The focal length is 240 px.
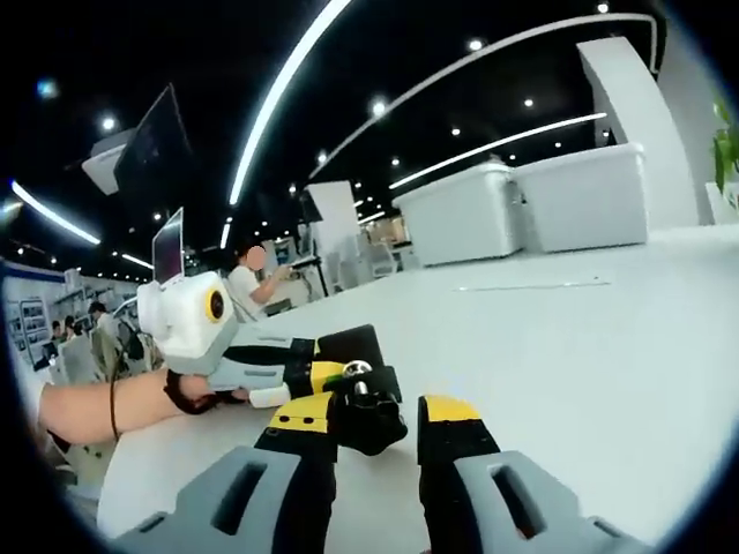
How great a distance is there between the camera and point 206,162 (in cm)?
263.5

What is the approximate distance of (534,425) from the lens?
9.8 centimetres

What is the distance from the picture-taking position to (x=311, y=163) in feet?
13.39

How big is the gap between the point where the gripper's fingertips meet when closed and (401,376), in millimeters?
81

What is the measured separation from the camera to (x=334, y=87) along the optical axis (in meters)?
2.33

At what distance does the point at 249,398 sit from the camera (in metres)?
0.15

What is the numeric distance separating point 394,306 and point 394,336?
154 mm

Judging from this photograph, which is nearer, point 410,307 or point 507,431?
point 507,431

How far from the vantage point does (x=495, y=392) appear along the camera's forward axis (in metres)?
0.14

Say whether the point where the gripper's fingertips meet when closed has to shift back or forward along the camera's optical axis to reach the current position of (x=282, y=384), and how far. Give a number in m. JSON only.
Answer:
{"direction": "forward", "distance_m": 0.031}

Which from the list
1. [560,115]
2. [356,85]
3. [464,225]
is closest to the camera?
[464,225]

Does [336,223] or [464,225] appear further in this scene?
[336,223]

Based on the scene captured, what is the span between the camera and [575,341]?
156 mm

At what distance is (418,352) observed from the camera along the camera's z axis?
24.1cm

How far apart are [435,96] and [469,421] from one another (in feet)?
13.45

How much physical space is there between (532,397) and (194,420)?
29.4 centimetres

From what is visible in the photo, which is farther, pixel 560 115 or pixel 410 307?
pixel 560 115

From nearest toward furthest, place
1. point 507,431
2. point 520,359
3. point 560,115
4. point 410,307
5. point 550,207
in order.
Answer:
point 507,431, point 520,359, point 410,307, point 550,207, point 560,115

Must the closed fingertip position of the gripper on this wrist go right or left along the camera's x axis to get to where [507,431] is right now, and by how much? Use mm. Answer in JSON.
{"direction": "right", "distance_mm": 59}

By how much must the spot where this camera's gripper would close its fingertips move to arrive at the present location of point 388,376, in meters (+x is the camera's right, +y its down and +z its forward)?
(-0.006, 0.008, 0.021)

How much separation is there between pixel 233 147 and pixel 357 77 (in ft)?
6.42

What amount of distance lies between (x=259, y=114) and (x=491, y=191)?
2.60m

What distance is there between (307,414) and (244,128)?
11.554 feet

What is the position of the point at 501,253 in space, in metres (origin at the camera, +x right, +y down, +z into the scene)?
(0.359, -0.074, 0.661)

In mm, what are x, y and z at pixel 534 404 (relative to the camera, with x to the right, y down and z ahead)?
(94, 78, 114)

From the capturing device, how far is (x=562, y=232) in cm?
49.8

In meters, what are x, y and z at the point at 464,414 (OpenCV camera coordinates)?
(0.031, 0.051, 0.076)
